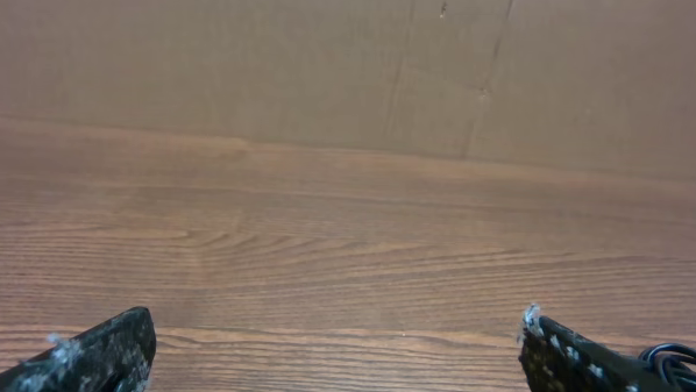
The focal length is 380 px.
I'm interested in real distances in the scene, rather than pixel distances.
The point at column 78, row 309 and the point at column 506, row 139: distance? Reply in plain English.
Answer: In the real scene, the point at column 78, row 309 and the point at column 506, row 139 are separated by 632 mm, point to point.
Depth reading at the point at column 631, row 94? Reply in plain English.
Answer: The point at column 631, row 94 lies at roughly 636 mm from the camera.
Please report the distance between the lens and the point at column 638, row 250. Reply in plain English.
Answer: The estimated depth of the point at column 638, row 250 from the camera is 473 mm.
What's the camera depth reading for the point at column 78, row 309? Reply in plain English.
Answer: The camera is separated from the point at column 78, row 309 by 283 mm.
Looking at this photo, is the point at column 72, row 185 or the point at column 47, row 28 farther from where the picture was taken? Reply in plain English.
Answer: Between the point at column 72, row 185 and the point at column 47, row 28, the greater distance from the camera belongs to the point at column 47, row 28.
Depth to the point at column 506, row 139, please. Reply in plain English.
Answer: Along the camera's viewing axis, the point at column 506, row 139 is 652 mm out.
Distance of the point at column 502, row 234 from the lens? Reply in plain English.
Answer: From the lens, the point at column 502, row 234 is about 463 mm away.
